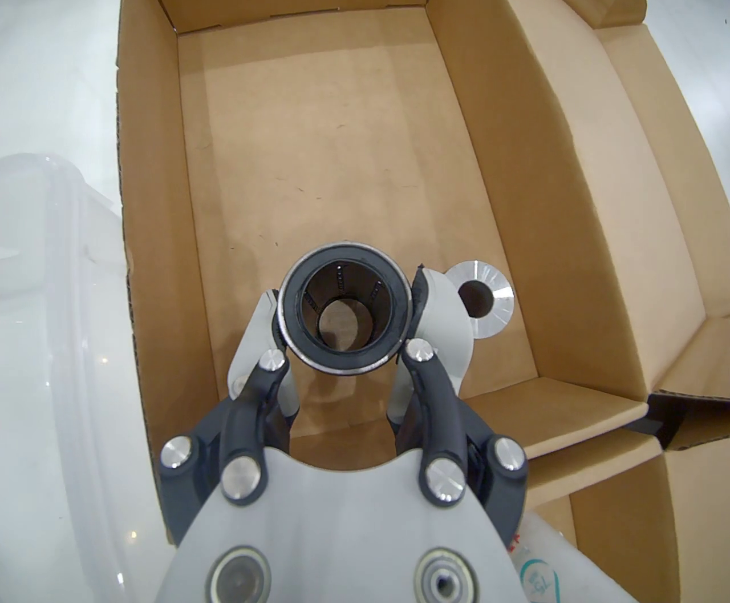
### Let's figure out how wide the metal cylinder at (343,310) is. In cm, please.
About 5.1 cm.

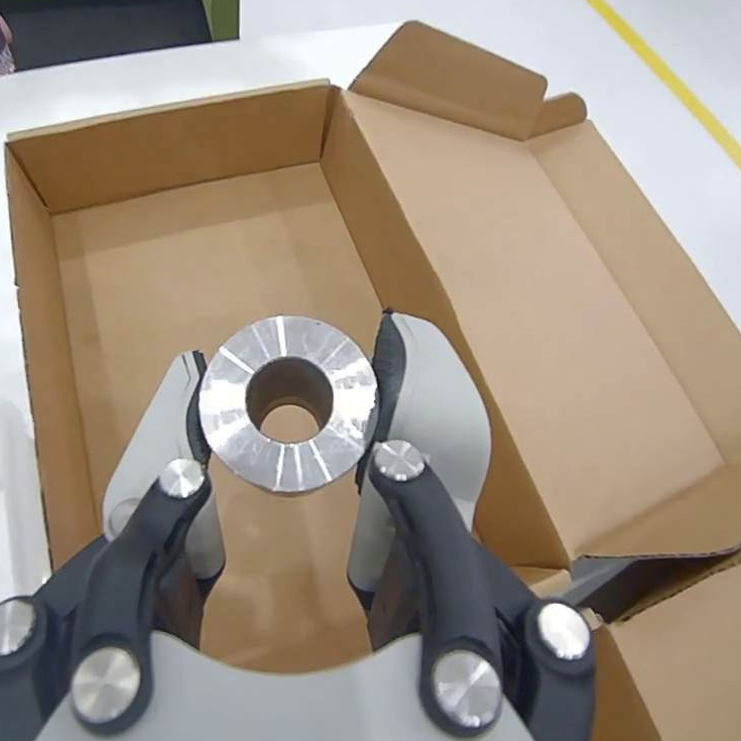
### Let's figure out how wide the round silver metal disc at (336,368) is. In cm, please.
About 3.8 cm.

